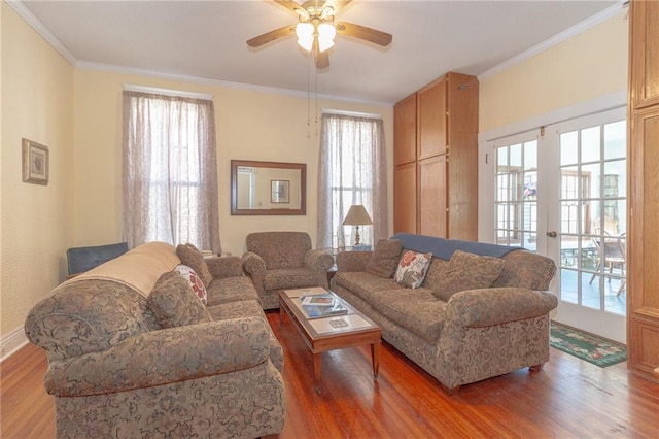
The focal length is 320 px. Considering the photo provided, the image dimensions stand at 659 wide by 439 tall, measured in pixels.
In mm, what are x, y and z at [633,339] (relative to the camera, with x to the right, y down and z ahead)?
(2199, 867, 2322)

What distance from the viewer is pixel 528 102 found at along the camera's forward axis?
358cm

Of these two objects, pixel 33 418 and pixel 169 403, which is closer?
pixel 169 403

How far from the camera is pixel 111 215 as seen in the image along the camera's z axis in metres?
3.89

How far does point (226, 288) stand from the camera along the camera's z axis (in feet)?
9.93

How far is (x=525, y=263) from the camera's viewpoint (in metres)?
2.35

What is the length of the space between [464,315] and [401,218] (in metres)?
3.24

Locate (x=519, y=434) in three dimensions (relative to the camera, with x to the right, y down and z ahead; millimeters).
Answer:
(992, 1121, 1679)

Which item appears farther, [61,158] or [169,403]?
[61,158]

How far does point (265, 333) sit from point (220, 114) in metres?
3.61

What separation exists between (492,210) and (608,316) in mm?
1606

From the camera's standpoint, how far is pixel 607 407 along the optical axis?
1903 mm

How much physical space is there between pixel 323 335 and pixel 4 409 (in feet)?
6.37

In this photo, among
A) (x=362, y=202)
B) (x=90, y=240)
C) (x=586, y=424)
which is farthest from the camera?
(x=362, y=202)

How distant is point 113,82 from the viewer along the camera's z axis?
3871 mm

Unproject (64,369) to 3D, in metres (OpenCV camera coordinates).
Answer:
(-1.07, 0.61, 1.30)

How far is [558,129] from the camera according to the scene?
10.8 feet

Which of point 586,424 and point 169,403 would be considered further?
point 586,424

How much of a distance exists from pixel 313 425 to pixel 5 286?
9.07ft

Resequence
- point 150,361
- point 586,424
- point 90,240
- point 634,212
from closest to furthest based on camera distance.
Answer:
1. point 150,361
2. point 586,424
3. point 634,212
4. point 90,240

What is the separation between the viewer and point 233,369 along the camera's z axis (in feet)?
4.81

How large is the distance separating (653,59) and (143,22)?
4.05 metres

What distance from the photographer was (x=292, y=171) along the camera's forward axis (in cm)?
470
